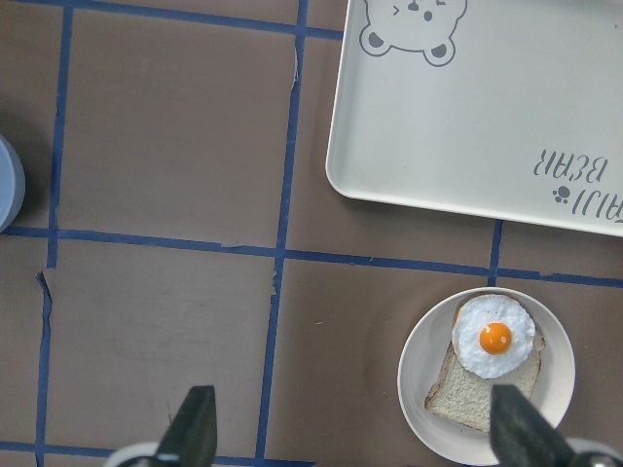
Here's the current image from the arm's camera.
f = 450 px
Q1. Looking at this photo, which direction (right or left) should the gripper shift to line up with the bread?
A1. Right

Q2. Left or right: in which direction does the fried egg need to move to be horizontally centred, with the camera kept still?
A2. Left

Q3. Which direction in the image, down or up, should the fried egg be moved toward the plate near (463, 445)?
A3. Down

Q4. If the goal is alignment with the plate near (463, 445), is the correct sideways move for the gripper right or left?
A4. Right

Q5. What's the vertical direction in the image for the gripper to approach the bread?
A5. Down

